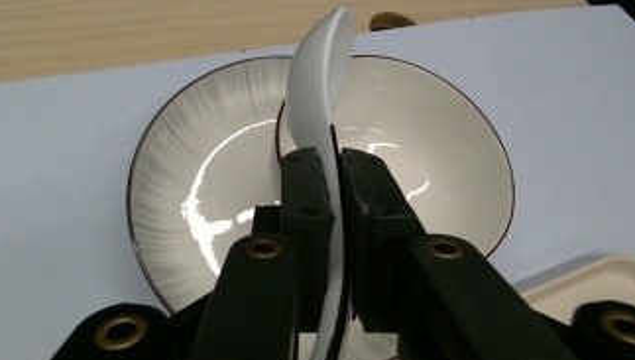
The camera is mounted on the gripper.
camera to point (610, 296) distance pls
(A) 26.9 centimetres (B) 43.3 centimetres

A

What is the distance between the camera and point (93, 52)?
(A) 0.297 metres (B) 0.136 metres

A

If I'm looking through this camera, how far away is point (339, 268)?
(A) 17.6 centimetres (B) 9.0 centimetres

B

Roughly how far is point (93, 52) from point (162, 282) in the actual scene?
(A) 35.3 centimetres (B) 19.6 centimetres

B

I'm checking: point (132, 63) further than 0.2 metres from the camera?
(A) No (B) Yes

B

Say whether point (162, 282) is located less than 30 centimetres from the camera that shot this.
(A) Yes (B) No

A

